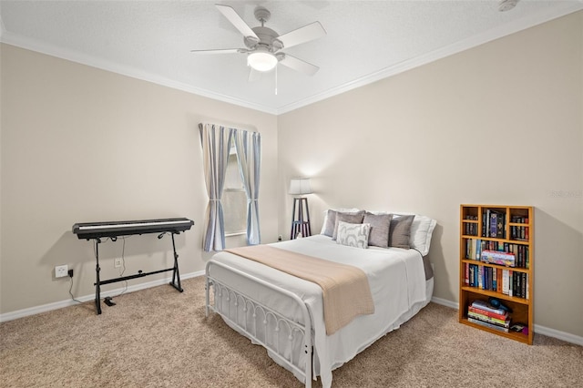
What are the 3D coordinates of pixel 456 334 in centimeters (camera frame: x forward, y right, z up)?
(237, 146, -124)

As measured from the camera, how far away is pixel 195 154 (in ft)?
13.3

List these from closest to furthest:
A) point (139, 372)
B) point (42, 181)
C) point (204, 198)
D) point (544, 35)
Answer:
point (139, 372) < point (544, 35) < point (42, 181) < point (204, 198)

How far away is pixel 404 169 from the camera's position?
3344 millimetres

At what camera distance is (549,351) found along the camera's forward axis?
213cm

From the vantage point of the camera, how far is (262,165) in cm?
496

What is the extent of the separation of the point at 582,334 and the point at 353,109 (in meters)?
3.27

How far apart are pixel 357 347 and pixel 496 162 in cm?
221

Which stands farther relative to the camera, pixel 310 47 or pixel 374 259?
pixel 310 47

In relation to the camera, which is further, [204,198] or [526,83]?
[204,198]

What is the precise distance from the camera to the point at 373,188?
144 inches

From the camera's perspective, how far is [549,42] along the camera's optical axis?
235cm

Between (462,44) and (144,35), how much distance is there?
10.7 ft

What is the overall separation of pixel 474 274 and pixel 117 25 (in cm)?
413

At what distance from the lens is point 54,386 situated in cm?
179

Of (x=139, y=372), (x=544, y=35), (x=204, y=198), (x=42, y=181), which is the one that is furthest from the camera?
(x=204, y=198)

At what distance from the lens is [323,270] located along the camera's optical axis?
2.11m

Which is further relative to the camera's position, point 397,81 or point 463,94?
point 397,81

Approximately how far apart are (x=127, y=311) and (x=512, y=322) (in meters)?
3.83

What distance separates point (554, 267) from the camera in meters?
2.34

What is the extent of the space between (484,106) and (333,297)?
2.47 meters

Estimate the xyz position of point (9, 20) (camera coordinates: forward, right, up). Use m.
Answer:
(2.45, -2.57, 1.58)

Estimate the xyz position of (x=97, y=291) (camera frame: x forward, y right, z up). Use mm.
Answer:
(2850, -2056, -1040)
